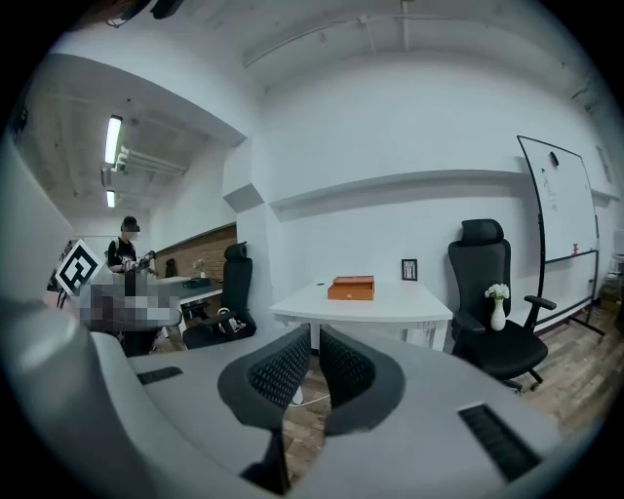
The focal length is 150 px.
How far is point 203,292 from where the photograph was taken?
138.4cm

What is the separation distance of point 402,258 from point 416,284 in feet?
0.800

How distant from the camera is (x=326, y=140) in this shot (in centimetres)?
114.7

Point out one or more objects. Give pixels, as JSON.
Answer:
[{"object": "orange box", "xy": [350, 287]}]

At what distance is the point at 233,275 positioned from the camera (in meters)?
1.378

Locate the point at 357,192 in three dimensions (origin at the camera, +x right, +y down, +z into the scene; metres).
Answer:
(0.399, -0.506, 1.218)

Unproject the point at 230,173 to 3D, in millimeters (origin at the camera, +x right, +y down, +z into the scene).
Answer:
(-875, -815, 1360)

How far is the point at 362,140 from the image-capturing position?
102.5 centimetres

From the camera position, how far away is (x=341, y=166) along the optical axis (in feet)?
3.603

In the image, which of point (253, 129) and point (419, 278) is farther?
point (253, 129)

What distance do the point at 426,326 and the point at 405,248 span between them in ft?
2.385

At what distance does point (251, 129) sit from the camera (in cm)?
131.2

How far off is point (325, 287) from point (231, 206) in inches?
52.03

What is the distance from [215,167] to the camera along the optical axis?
1922 mm

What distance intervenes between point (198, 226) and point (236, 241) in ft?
3.003

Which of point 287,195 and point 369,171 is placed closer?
point 369,171

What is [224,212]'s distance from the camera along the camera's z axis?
1778 mm
